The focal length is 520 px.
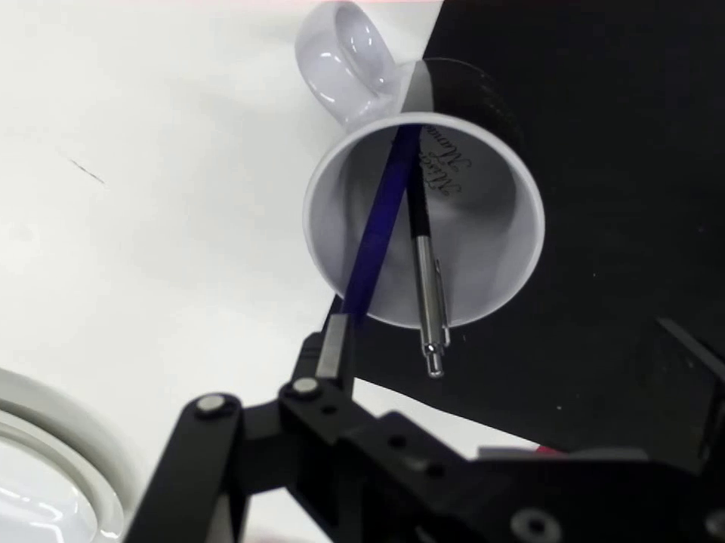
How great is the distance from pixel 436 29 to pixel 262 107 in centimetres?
9.8

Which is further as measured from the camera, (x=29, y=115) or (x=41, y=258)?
(x=41, y=258)

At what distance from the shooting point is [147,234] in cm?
33.5

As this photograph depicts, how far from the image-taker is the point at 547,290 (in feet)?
1.002

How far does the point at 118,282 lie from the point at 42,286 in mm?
60

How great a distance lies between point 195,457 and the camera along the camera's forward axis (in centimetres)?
9.4

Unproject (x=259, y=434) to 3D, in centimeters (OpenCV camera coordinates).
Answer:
(-2.1, 3.4, 10.9)

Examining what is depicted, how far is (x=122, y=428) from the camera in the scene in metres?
0.451

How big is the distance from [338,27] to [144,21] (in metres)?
0.131

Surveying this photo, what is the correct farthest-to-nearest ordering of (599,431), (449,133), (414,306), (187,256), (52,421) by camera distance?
1. (52,421)
2. (599,431)
3. (187,256)
4. (449,133)
5. (414,306)

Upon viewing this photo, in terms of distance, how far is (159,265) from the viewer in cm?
34.7

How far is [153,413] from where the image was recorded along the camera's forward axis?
17.03 inches

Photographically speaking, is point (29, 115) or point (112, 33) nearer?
point (112, 33)

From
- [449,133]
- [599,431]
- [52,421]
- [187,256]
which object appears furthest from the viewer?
[52,421]

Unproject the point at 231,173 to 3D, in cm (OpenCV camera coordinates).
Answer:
(-7.5, -5.7, 30.1)

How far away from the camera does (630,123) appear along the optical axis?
0.247 m

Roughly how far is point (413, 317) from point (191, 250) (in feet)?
0.595

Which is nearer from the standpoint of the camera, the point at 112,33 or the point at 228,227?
the point at 112,33

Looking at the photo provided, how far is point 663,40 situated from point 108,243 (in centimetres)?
33.3

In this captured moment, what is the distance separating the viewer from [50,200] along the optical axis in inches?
13.07

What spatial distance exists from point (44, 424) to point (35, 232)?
0.203 m

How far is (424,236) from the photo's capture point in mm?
217

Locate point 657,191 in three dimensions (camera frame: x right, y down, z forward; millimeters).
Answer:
(155, -42, 262)
